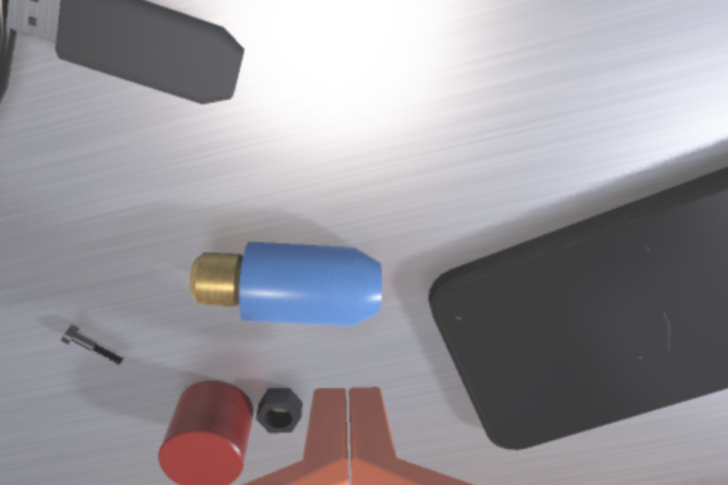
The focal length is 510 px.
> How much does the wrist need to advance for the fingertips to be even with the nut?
18 millimetres
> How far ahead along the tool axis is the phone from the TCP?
13 millimetres
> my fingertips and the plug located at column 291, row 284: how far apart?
41 millimetres
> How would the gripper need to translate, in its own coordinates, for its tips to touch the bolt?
79 millimetres left, then 5 millimetres up, then 19 millimetres forward
